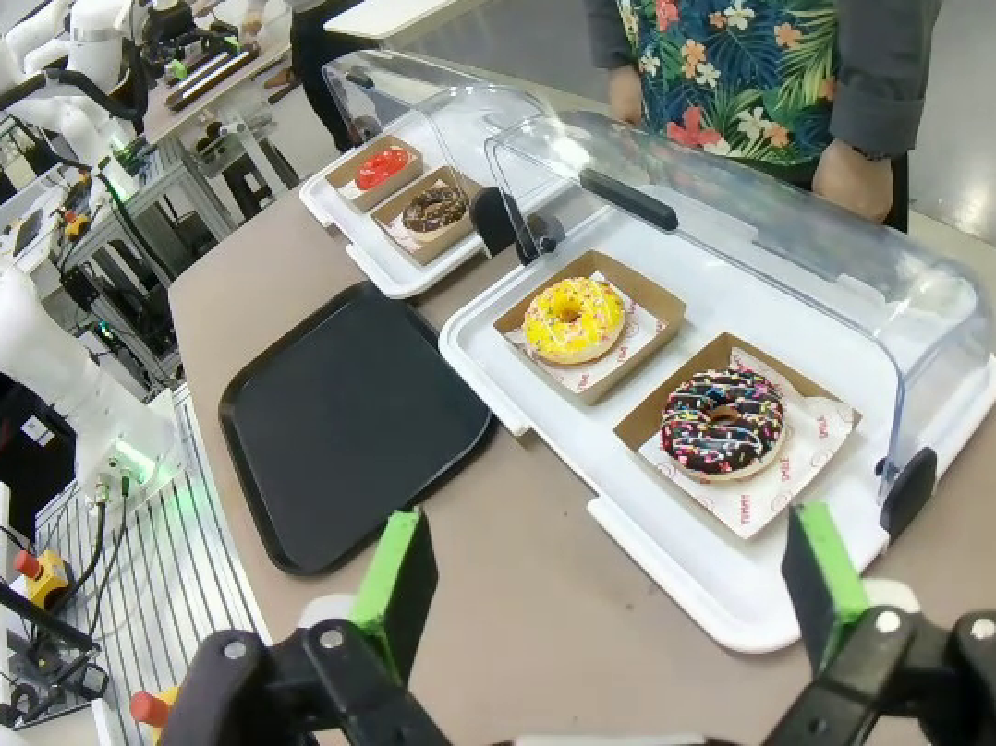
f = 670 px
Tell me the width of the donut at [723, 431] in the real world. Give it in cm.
approximately 9.0 centimeters
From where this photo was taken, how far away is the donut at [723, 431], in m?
approximately 0.467 meters
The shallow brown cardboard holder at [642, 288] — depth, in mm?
approximately 619 millimeters
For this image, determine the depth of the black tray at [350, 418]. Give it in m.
approximately 0.653 meters
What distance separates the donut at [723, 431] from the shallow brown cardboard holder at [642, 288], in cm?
approximately 19.2 centimeters
